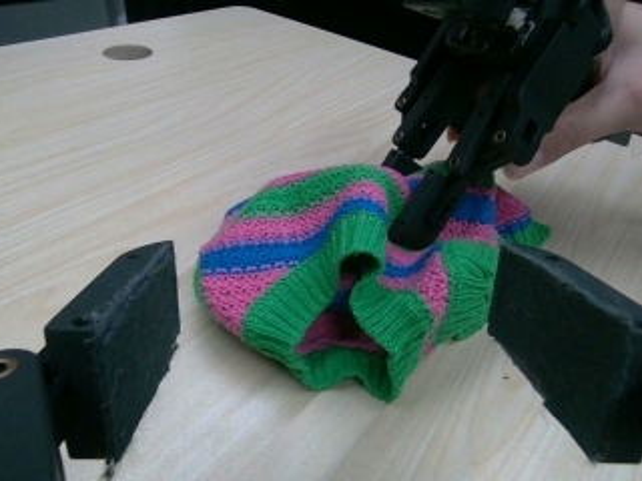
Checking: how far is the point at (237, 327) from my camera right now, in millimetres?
174
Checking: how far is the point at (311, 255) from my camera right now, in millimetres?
188
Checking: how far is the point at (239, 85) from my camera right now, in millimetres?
409
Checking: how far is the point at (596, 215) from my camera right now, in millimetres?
310
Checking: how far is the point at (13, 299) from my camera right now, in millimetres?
195
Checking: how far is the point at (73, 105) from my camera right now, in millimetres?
342
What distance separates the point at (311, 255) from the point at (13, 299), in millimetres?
142
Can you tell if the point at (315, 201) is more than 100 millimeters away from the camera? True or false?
True
